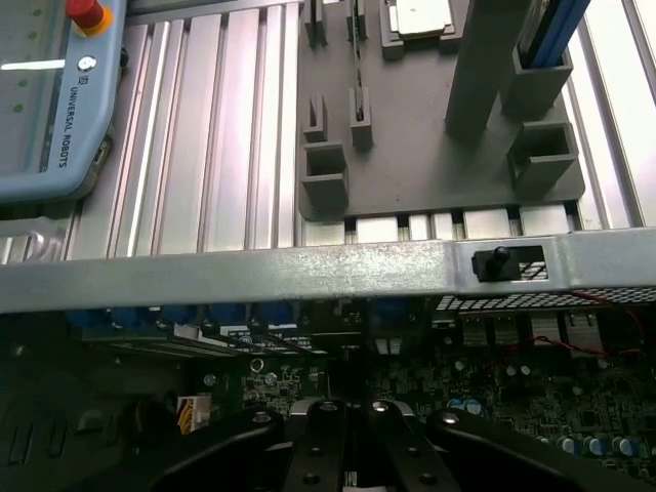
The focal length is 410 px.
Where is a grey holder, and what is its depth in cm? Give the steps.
Position in the image: (543, 153)
Edges: (507, 160), (574, 160)
Apparent size = 574 - 507 = 67 px
Actual size ≈ 4.7 cm
Depth = focal length * actual size / apparent size = 410 * 4.7 / 67 = 28.8 cm
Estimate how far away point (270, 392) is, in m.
0.259
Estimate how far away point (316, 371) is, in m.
0.259
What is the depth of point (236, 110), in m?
0.361
